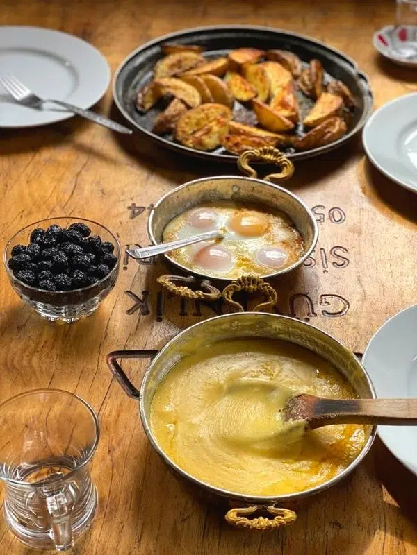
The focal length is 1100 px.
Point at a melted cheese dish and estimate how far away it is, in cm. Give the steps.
Pixel: (248, 417)
Endpoints: (154, 398), (365, 440)
Span in the image = √((365 − 154)² + (440 − 398)²) = 215 px
True span ≈ 17.9 cm
Depth = focal length × true span / span in the image = 1100 × 17.9 / 215 = 91.6 cm
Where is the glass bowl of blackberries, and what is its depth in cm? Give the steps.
Pixel: (63, 266)
Endpoints: (6, 269), (117, 263)
Span in the image = √((117 − 6)² + (269 − 263)²) = 111 px
True span ≈ 10.3 cm
Depth = focal length × true span / span in the image = 1100 × 10.3 / 111 = 102.1 cm
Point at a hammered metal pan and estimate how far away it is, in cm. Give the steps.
Pixel: (222, 46)
Endpoints: (115, 77), (365, 77)
Span in the image = 365 − 115 = 250 px
True span ≈ 32.2 cm
Depth = focal length × true span / span in the image = 1100 × 32.2 / 250 = 141.7 cm
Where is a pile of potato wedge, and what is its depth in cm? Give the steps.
Pixel: (252, 92)
Endpoints: (140, 90), (350, 109)
Span in the image = √((350 − 140)² + (109 − 90)²) = 211 px
True span ≈ 25.6 cm
Depth = focal length × true span / span in the image = 1100 × 25.6 / 211 = 133.5 cm
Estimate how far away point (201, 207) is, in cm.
115.3
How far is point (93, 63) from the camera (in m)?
1.412
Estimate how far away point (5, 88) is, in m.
1.354
